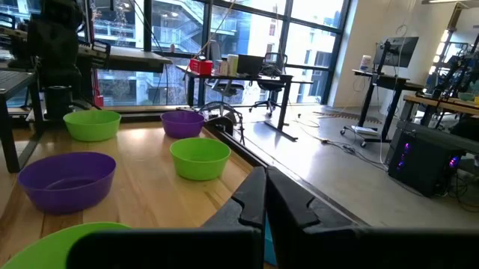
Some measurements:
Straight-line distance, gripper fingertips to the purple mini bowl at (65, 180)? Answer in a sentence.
The purple mini bowl at (65, 180) sits 16.3 inches from the gripper's fingertips.
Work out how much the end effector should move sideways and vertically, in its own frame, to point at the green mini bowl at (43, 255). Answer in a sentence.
The in-plane displacement from the gripper axis to the green mini bowl at (43, 255) amounts to 7.9 inches to the left and 5.1 inches down.
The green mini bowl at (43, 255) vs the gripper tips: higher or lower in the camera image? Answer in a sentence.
The green mini bowl at (43, 255) is lower in the camera image.
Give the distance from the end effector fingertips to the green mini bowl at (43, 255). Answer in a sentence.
Right now, the green mini bowl at (43, 255) is 9.9 inches from the gripper tips.
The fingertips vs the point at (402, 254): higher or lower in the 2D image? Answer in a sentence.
The fingertips are higher in the 2D image.
